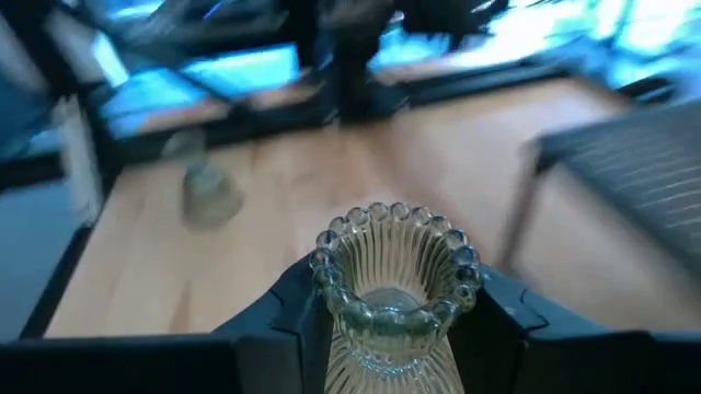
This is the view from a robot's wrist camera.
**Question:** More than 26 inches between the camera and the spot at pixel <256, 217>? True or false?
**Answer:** False

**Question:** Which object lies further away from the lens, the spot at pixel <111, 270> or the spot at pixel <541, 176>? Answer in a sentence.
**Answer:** Between the spot at pixel <111, 270> and the spot at pixel <541, 176>, the one lying at greater depth is the spot at pixel <111, 270>.

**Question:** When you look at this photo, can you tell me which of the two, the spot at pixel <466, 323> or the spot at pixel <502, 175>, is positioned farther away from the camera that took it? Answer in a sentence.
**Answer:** In this photo, of the spot at pixel <466, 323> and the spot at pixel <502, 175>, the more distant one is the spot at pixel <502, 175>.

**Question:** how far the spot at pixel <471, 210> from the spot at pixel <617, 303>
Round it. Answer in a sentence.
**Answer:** The distance from the spot at pixel <471, 210> to the spot at pixel <617, 303> is 6 inches.

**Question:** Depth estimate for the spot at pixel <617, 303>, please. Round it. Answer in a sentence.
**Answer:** The distance between the camera and the spot at pixel <617, 303> comes out to 11 inches.

